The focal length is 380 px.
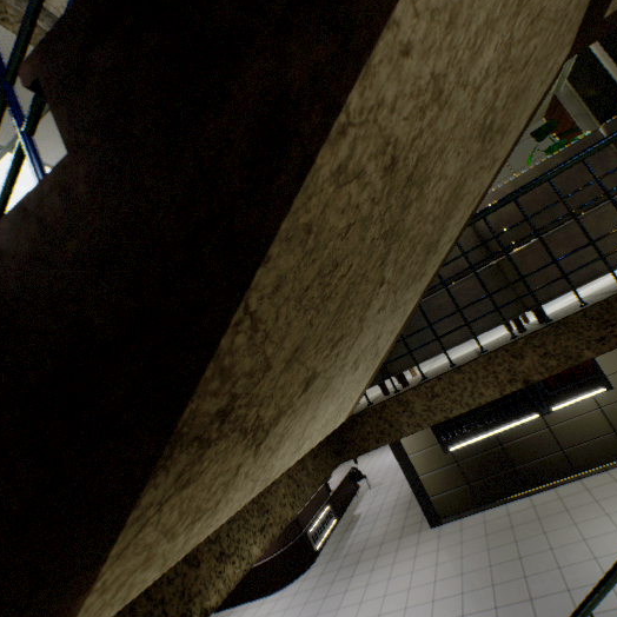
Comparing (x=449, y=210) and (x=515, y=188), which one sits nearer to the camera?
(x=449, y=210)

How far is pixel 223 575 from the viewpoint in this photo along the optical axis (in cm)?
158

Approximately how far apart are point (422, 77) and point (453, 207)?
1.26 meters

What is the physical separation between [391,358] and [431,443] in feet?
20.5

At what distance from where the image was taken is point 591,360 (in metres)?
7.40

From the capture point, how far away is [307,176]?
25.0 inches

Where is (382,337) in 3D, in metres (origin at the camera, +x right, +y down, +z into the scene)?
(0.44, 0.17, 2.25)

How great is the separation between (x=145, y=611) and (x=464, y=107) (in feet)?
6.38

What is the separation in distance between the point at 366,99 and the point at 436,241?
4.97 ft

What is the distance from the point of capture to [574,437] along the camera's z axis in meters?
7.49

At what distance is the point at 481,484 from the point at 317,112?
9348 mm

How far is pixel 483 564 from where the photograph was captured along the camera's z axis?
6299mm

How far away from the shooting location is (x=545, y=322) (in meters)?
2.75

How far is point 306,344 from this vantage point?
43.7 inches

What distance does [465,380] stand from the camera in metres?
2.70

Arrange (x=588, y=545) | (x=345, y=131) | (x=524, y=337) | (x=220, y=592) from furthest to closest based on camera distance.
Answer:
(x=588, y=545) > (x=524, y=337) > (x=220, y=592) > (x=345, y=131)

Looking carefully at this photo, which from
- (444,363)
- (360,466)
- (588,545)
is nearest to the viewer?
(444,363)

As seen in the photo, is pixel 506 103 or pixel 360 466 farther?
pixel 360 466

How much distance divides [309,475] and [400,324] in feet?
4.01

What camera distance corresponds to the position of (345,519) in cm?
1152

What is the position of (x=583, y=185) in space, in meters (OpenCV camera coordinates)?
(2.04, -0.91, 2.80)

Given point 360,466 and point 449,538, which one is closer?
point 449,538

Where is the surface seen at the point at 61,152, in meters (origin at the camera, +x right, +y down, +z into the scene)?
(-2.29, -1.45, 3.55)
